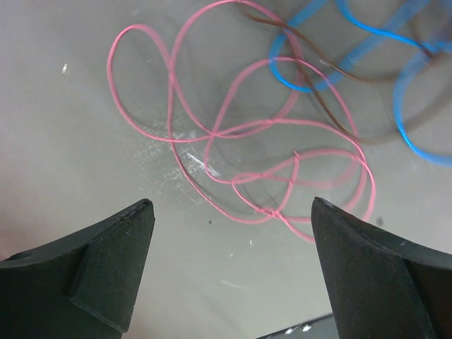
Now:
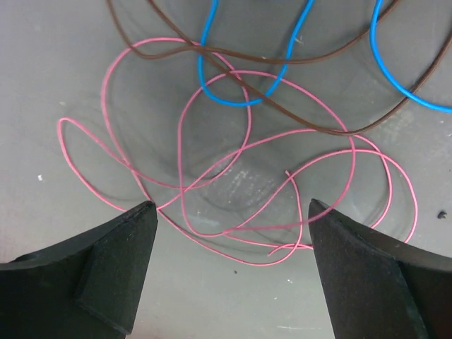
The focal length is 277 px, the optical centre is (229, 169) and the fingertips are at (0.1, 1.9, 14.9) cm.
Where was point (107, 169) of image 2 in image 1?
[145, 89]
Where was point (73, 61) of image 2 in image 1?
out of view
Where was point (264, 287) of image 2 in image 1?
[228, 242]
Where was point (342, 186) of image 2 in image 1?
[328, 178]
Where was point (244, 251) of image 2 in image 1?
[227, 205]
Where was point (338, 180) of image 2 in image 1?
[327, 172]
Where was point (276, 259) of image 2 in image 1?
[251, 219]
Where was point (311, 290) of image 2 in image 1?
[264, 255]
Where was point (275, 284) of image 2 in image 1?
[238, 242]
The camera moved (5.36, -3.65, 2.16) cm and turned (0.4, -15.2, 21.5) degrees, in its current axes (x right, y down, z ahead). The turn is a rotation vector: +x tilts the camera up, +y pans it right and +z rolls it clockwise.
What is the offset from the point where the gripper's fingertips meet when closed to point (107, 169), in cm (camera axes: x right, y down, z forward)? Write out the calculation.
Match in image 1: (145, 89)
Lens distortion: small
Without the rotation = (145, 89) rotated by (-0.4, 15.2, -21.5) degrees = (198, 116)
Parallax in x = 198 − 107 = 91 px
Pixels from centre = 198 − 229 = -31 px
Depth = (focal length × move right − pixels from centre × move ahead) ÷ parallax = (277 × 5.36 − (-31) × 2.16) ÷ 91 = (1484.72 − (-66.96)) ÷ 91 = 1551.68 ÷ 91 = 17.1 cm
Right of the camera = (x − centre x) × depth ÷ focal length = (107 − 229) × 17.1 ÷ 277 = -7.5 cm
Down from the camera = (y − centre y) × depth ÷ focal length = (169 − 169) × 17.1 ÷ 277 = 0.0 cm
Offset = (right, down, depth) − fingertips = (-7.5, 0.0, 17.1) − (0.1, 1.9, 14.9) = (-7.6, -1.9, 2.2) cm
Would the fingertips close on that exact spot? no
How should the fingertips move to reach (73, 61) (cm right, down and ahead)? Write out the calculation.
Match in image 1: out of view, so can't triangulate
Depth ≈ 14.3 cm
Right of the camera ≈ -8.2 cm
Down from the camera ≈ -5.7 cm
Offset = (right, down, depth) − fingertips = (-8.2, -5.7, 14.3) − (0.1, 1.9, 14.9) = (-8.3, -7.6, -0.6) cm
Would the fingertips close on that exact spot? no
